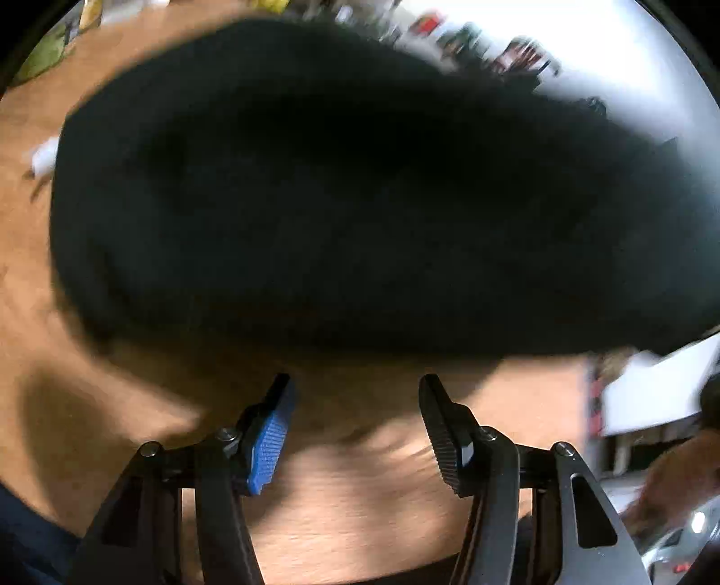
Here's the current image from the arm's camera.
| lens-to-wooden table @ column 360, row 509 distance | 14.1 cm |
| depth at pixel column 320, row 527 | 12.7 cm |
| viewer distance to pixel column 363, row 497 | 14.5 cm |
